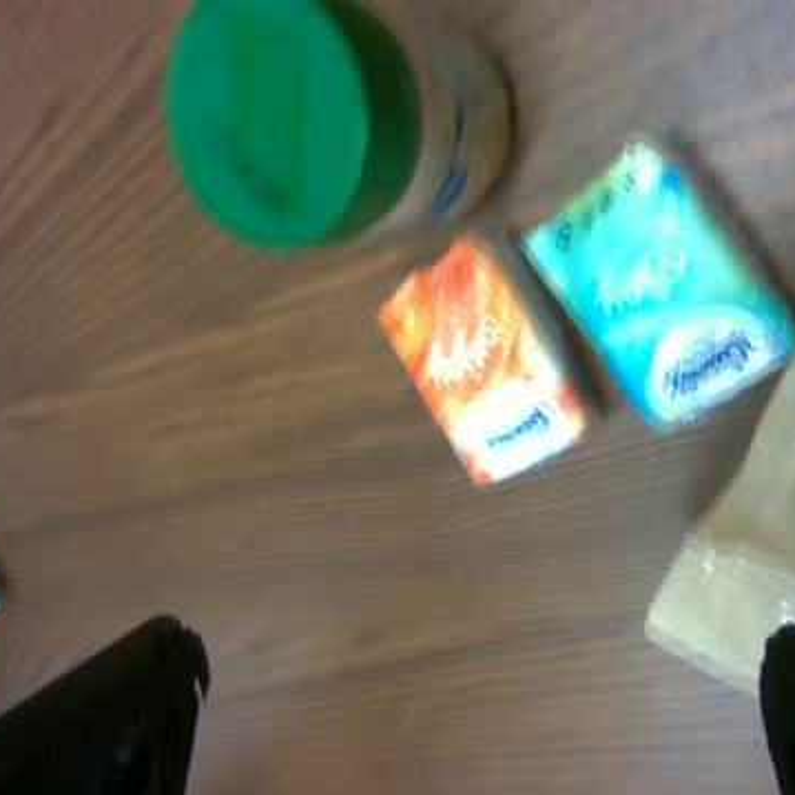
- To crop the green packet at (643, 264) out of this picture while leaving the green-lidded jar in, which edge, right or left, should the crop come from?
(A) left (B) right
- (B)
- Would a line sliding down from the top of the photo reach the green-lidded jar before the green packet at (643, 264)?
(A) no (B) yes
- (B)
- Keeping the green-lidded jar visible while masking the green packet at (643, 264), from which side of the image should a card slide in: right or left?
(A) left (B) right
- (B)
